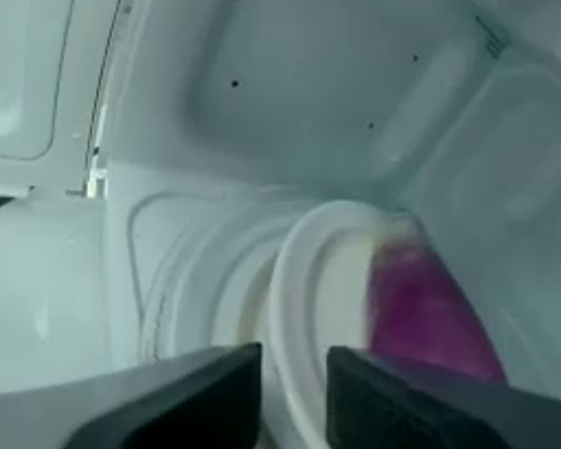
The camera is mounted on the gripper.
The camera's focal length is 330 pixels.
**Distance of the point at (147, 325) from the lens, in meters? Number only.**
0.120

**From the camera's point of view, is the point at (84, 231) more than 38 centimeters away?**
No

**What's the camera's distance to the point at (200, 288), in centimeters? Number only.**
13.6

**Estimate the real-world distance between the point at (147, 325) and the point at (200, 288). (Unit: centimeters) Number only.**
2.6

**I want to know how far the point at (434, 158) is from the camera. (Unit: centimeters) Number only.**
26.9

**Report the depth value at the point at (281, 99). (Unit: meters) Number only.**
0.191

